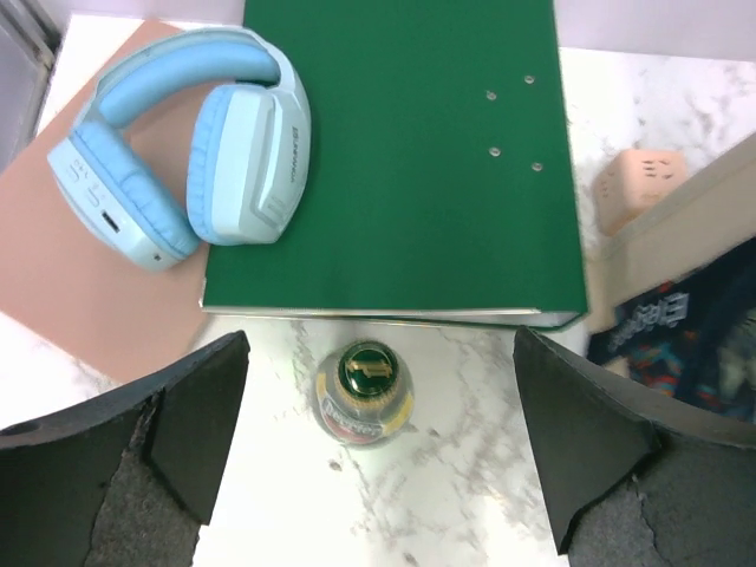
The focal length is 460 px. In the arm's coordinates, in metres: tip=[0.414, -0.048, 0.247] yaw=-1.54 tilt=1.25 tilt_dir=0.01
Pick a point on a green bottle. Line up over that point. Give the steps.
Green bottle: pixel (364, 389)
Where the gripper would land: (373, 367)
Gap right in the image: about -0.004 m
Gap up in the image: about -0.008 m
Image right, in the arm's axes = (cos(yaw), sin(yaw)) = (cos(-1.54), sin(-1.54)) = (0.031, -1.000)
Image up, in the arm's axes = (-sin(yaw), cos(yaw)) = (1.000, 0.031)
Move = gap right * image right + gap up * image up = -0.004 * (0.031, -1.000) + (-0.008) * (1.000, 0.031) = (-0.008, 0.004) m
Goal = tip + move = (0.414, -0.048) + (-0.008, 0.004) = (0.406, -0.044) m
Length of the move = sqrt((-0.008)^2 + 0.004^2) = 0.009 m
Lined up before moving (within 0.02 m)? 0.009 < 0.02, so yes
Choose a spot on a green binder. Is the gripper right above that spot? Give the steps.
Green binder: pixel (389, 155)
Where the gripper would land: (373, 367)
Gap right in the image: about 0.016 m
Gap up in the image: about 0.197 m
Image right, in the arm's axes = (cos(yaw), sin(yaw)) = (cos(-1.54), sin(-1.54)) = (0.031, -1.000)
Image up, in the arm's axes = (-sin(yaw), cos(yaw)) = (1.000, 0.031)
Move = gap right * image right + gap up * image up = 0.016 * (0.031, -1.000) + 0.197 * (1.000, 0.031) = (0.197, -0.010) m
Goal = tip + move = (0.414, -0.048) + (0.197, -0.010) = (0.611, -0.058) m
Length of the move = sqrt(0.197^2 + (-0.010)^2) = 0.197 m
Lined up (within 0.02 m)? 0.197 >= 0.02, so no
